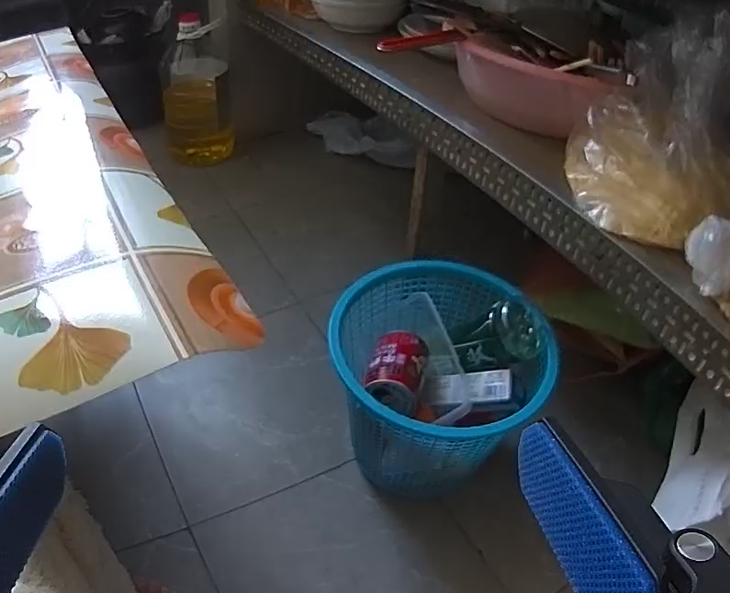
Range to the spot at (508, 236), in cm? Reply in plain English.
Along the camera's viewing axis, the spot at (508, 236) is 109.0 centimetres out.
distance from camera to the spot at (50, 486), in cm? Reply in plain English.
Looking through the camera, the spot at (50, 486) is about 9.7 centimetres away.
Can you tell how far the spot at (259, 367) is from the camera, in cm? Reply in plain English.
In camera coordinates, the spot at (259, 367) has a depth of 82.1 centimetres.
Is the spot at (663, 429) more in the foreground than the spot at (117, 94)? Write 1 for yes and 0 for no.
1
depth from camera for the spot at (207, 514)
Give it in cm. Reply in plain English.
Relative to the camera, the spot at (207, 514) sits at a depth of 64.1 centimetres.
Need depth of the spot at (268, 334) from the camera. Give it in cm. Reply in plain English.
In this image, the depth of the spot at (268, 334) is roughly 87.0 centimetres.
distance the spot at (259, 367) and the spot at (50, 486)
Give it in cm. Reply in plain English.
The distance from the spot at (259, 367) to the spot at (50, 486) is 73.3 centimetres.
